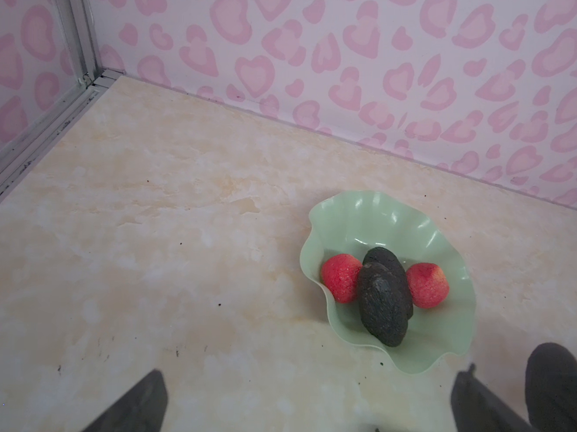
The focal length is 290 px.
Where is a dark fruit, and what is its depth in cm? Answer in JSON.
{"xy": [379, 298], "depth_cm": 30.3}
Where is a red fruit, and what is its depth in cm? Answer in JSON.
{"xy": [426, 276], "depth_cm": 36.2}
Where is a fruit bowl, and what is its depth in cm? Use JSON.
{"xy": [359, 220], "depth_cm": 42.4}
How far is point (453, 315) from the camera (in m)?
0.349
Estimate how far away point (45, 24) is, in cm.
44.4
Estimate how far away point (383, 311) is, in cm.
30.4
